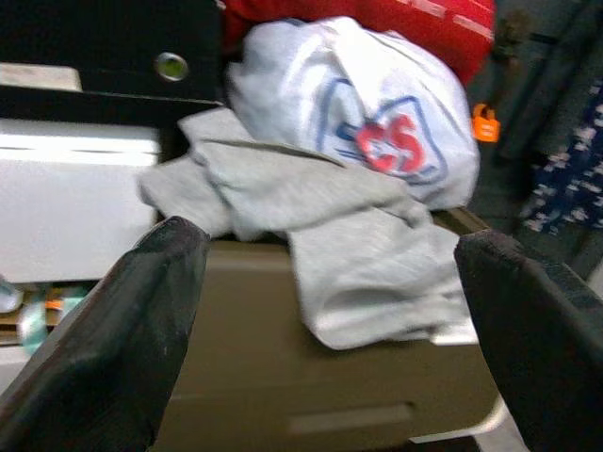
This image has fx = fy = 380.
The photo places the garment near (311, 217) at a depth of 12.7 in.
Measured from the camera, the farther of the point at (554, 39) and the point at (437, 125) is the point at (554, 39).
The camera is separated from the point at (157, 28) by 13.2 in.
